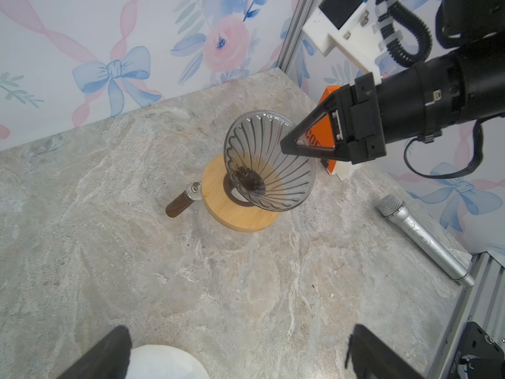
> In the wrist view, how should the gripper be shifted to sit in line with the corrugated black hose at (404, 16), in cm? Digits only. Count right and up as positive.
14.7, 13.8
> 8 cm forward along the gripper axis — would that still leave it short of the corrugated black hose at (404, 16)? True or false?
True
